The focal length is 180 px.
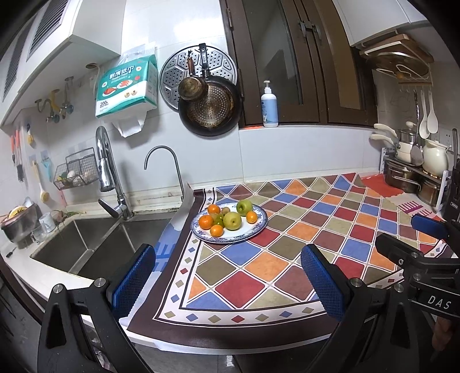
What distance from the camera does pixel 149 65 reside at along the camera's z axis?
1.457 feet

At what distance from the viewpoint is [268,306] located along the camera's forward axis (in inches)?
9.56

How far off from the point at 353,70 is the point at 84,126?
1.34 m

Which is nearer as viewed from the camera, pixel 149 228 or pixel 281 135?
pixel 149 228

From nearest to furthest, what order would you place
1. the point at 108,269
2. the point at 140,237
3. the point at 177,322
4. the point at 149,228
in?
the point at 177,322
the point at 108,269
the point at 140,237
the point at 149,228

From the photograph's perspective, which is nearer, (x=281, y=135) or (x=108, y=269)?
(x=108, y=269)

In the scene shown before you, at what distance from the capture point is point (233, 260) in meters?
0.36

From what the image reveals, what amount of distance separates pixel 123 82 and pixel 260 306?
740 millimetres

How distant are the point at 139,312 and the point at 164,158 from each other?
55.9 centimetres

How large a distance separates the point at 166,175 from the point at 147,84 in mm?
368

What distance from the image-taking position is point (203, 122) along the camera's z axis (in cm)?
57.0

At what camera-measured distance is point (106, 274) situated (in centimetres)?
35.6

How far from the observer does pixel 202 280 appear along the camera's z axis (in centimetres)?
31.9

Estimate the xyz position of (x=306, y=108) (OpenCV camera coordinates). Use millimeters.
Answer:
(337, -373, 637)

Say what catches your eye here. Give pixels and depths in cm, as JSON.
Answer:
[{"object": "blue-rimmed white plate", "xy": [258, 227], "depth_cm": 45.0}, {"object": "steel sink", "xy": [95, 244], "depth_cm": 48.6}]

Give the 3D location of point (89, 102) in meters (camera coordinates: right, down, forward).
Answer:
(-0.638, -0.427, 0.542)

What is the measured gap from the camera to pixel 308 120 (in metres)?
0.66

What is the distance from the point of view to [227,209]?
549 mm
